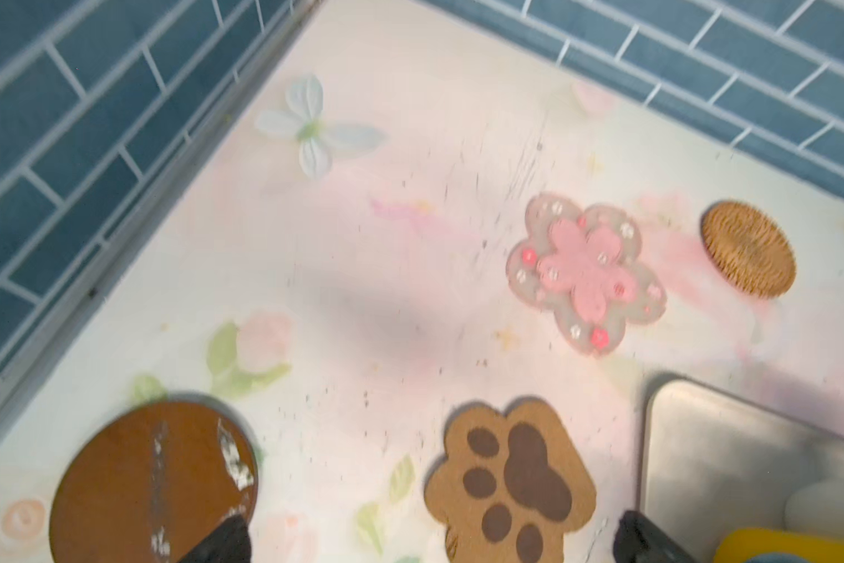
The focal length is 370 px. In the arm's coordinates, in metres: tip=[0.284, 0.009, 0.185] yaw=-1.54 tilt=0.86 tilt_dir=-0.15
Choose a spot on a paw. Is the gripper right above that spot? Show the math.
Paw: pixel (512, 491)
Going straight down, the gripper lands at: (374, 489)
Error right in the image ~ 0.100 m
Error up in the image ~ -0.003 m
Image right, in the arm's axes = (cos(yaw), sin(yaw)) = (cos(-1.54), sin(-1.54)) = (0.031, -1.000)
Image up, in the arm's axes = (-sin(yaw), cos(yaw)) = (1.000, 0.031)
Move = error right * image right + error up * image up = 0.100 * (0.031, -1.000) + (-0.003) * (1.000, 0.031) = (0.000, -0.100) m
Goal = tip + move = (0.284, 0.009) + (0.000, -0.100) = (0.284, -0.091) m
Distance to move = sqrt(0.000**2 + (-0.100)**2) = 0.100 m
Lined up (within 0.02 m)? 0.100 >= 0.02, so no
